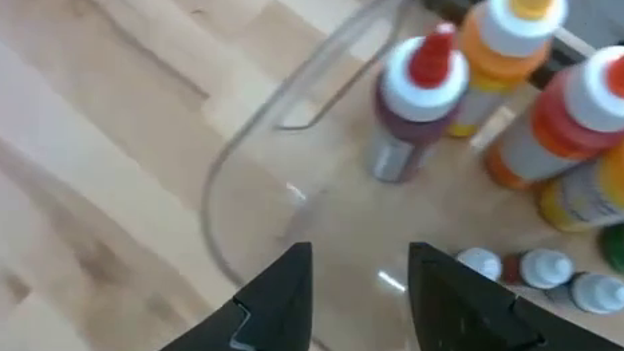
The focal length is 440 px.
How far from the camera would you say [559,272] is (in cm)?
17.8

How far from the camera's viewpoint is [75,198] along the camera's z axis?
24.8 centimetres

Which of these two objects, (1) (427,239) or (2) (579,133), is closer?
(2) (579,133)

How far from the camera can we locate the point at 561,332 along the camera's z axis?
2.45 inches

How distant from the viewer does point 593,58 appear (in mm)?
148

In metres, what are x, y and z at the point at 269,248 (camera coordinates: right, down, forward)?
(-0.023, 0.040, 0.235)

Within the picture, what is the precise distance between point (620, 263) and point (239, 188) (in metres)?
0.203

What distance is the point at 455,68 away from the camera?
0.147 m

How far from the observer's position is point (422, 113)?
0.149m

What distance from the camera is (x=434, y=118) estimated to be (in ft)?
0.501

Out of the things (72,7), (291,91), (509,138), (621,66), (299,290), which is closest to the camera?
(299,290)

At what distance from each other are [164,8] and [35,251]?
0.162 metres

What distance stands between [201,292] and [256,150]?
0.083 meters

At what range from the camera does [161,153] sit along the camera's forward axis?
253mm

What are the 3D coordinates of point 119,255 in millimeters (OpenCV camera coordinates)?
(-105, 44, 239)

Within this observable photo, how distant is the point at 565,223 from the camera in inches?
8.31

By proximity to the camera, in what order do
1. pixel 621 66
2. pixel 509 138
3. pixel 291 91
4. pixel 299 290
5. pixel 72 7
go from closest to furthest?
1. pixel 299 290
2. pixel 621 66
3. pixel 509 138
4. pixel 291 91
5. pixel 72 7

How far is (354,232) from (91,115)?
16.9cm

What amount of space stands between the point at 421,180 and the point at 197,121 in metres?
0.133

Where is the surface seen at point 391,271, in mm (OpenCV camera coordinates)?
(42, 51, 228)

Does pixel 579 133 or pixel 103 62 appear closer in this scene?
pixel 579 133

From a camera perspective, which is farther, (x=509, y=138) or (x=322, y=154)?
(x=322, y=154)

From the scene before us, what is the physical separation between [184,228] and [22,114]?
0.124 m
